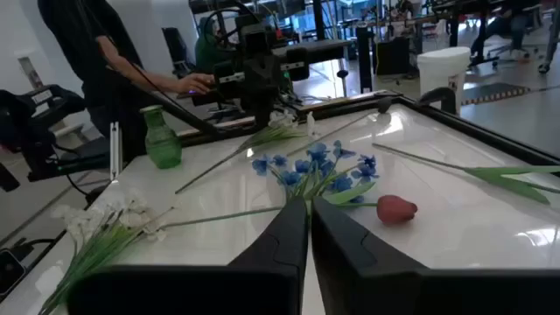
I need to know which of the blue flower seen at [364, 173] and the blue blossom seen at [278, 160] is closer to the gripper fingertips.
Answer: Comparing the blue flower seen at [364, 173] with the blue blossom seen at [278, 160], the fingertips are nearer to the blue flower.
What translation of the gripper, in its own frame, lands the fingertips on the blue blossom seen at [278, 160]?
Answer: In the gripper frame, the offset from the fingertips to the blue blossom seen at [278, 160] is 1.9 centimetres left, 13.3 centimetres down and 40.1 centimetres forward.
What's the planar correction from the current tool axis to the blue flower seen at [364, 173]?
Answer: To line the gripper up with the blue flower seen at [364, 173] in its own frame, it should move 10.7 centimetres right and 10.8 centimetres down.
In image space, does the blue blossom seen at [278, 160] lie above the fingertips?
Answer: Yes.
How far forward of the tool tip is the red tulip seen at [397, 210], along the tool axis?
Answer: Moving straight along its axis, the tool tip reaches the level of the red tulip seen at [397, 210] after 19.4 centimetres.
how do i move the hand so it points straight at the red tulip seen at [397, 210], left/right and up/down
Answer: Along its own axes, the gripper should go toward the red tulip seen at [397, 210] by 12.4 centimetres right and 11.7 centimetres down.
